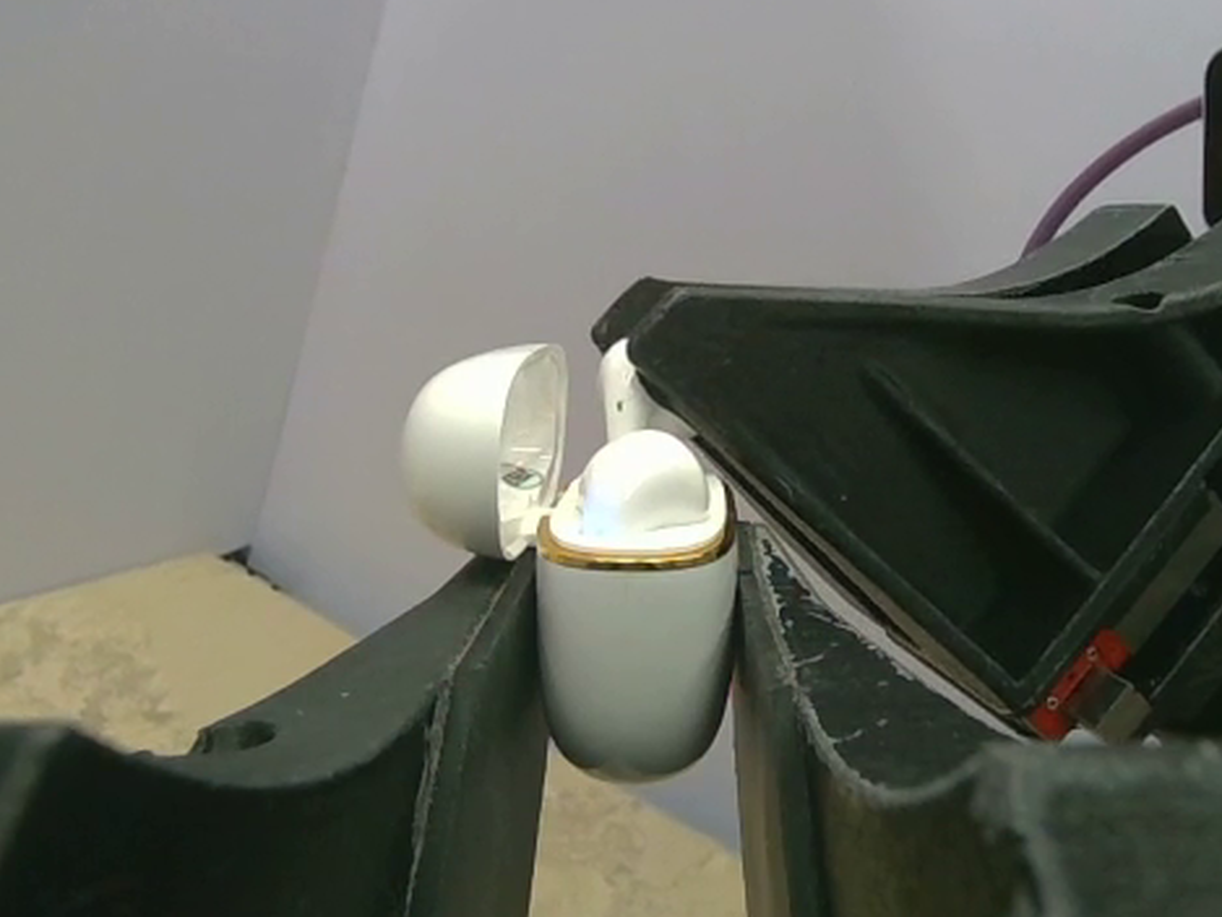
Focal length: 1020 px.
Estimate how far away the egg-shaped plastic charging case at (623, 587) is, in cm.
11.3
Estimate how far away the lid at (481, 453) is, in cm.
11.7
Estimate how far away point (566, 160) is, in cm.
77.6
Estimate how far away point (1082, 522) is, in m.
0.16
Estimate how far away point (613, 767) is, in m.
0.11
